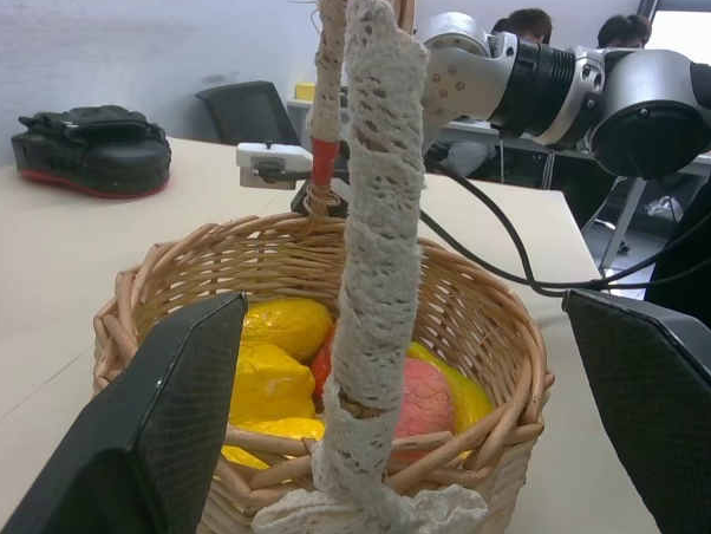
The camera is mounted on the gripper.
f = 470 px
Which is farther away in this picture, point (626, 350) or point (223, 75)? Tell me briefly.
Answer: Point (223, 75) lies farther out.
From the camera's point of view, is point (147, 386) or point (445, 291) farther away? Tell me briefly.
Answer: The farther one is point (445, 291).
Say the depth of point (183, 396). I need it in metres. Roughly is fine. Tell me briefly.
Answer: Roughly 0.07 m from the viewpoint.
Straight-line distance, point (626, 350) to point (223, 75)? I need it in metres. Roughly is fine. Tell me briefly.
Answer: approx 1.16 m
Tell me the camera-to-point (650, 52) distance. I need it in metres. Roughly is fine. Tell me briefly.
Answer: Looks like 0.29 m.
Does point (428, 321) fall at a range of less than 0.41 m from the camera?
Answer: Yep.
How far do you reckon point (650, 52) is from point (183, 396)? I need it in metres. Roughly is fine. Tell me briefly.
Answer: Roughly 0.34 m.
